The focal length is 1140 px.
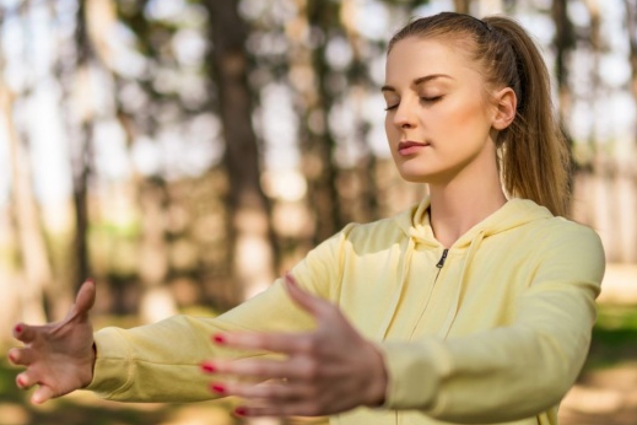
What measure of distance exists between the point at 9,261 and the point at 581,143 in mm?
17015

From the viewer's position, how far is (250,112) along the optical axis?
10768 millimetres

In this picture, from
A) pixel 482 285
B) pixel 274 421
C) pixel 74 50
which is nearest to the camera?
pixel 482 285

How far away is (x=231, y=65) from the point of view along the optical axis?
35.1 feet

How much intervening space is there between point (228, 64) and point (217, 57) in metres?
0.15

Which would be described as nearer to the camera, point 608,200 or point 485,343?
point 485,343

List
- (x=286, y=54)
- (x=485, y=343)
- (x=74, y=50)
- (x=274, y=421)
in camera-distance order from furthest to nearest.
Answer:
(x=286, y=54), (x=74, y=50), (x=274, y=421), (x=485, y=343)

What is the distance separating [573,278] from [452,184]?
0.54 m

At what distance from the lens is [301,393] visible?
1.66 meters

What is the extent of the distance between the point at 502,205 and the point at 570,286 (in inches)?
21.4

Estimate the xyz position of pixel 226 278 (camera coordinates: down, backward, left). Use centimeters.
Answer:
(205, -3553, 288)

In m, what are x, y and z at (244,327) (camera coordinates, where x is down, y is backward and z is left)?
(0.28, -2.78, 0.18)

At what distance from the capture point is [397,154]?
8.57 feet

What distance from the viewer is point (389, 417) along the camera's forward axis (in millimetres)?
2517

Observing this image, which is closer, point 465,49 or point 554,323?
point 554,323

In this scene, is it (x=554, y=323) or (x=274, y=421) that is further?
(x=274, y=421)

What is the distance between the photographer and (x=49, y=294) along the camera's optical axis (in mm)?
23959

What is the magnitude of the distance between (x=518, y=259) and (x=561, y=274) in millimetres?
205

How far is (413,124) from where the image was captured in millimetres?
2551

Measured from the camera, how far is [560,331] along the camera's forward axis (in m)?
1.96

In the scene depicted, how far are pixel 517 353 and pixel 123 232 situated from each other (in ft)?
115

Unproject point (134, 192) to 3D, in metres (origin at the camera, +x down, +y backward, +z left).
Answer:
(-0.40, -22.36, 3.63)

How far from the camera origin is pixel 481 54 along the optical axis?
104 inches
